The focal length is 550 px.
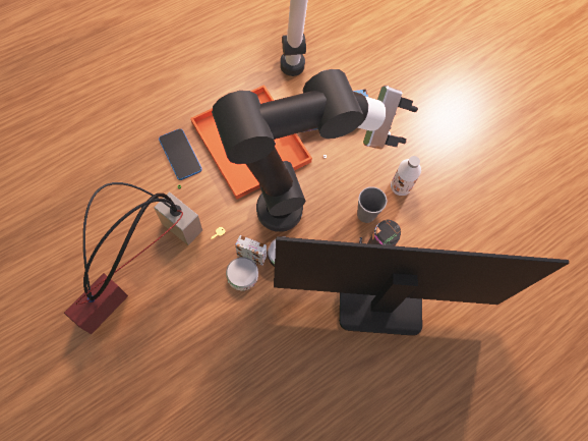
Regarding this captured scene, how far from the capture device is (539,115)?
1.709 metres

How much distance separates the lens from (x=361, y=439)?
4.374 ft

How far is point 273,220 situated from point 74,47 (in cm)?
86.2

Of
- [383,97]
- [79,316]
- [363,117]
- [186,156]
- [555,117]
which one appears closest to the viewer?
[363,117]

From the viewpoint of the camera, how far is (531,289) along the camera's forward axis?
1496mm

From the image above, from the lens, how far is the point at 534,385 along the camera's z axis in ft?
4.597

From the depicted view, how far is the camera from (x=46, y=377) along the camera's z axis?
4.434 ft

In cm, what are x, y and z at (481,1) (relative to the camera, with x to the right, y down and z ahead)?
(64.3, -74.9, 187.1)

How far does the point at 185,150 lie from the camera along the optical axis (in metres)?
1.594

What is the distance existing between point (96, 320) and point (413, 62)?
48.23 inches

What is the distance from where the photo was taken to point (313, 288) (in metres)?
1.371

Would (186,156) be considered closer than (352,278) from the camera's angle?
No

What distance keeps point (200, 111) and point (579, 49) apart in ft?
4.145

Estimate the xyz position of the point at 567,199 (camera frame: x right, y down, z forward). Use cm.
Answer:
(80.3, -6.3, 160.5)

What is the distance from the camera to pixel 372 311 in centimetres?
144.0

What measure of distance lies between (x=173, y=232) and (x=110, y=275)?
0.279 meters

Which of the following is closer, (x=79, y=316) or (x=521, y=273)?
(x=521, y=273)
